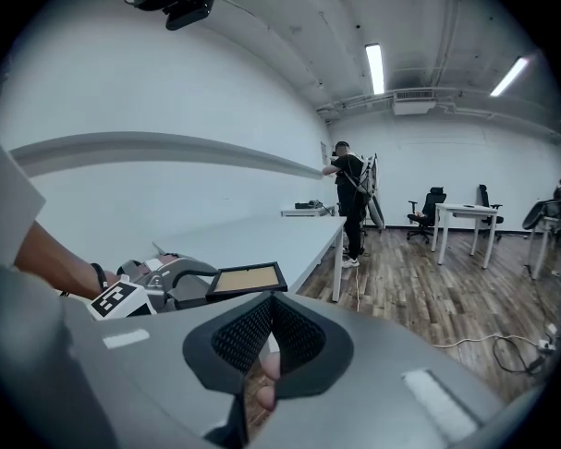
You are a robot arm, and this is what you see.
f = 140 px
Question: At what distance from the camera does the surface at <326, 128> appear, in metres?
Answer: 3.119 metres.

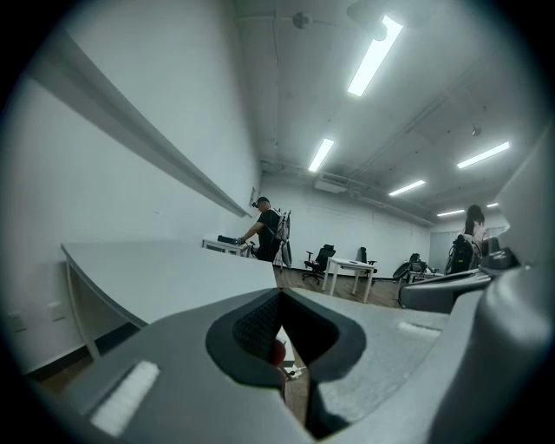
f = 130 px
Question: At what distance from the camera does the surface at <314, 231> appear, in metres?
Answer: 4.005 metres.

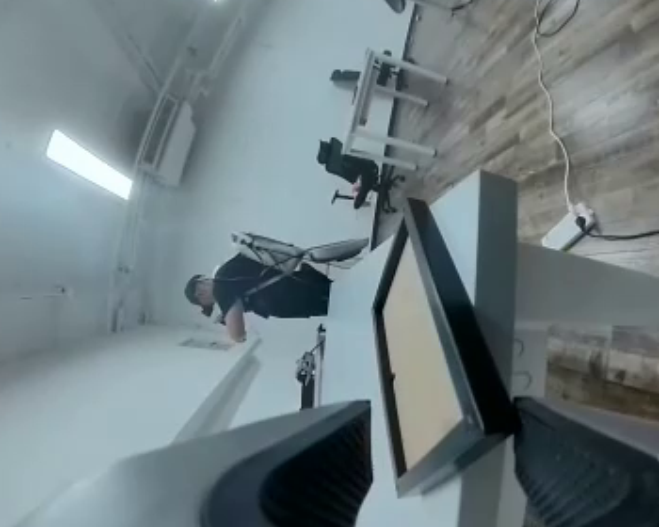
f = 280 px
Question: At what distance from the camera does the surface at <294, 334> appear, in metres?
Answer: 3.693 metres.

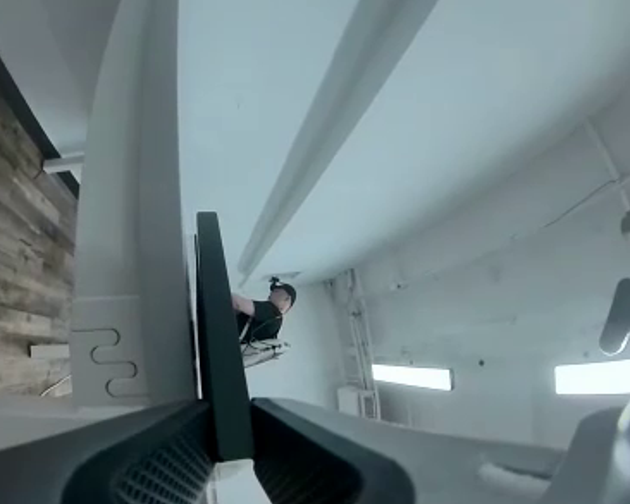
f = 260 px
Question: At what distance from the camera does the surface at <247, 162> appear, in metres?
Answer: 1.331 metres.

